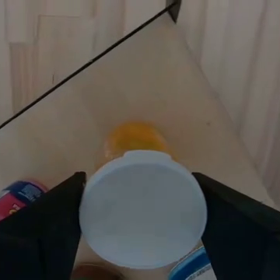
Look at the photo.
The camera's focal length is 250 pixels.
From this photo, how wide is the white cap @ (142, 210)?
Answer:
4.4 cm
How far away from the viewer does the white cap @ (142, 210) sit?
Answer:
8.6 cm
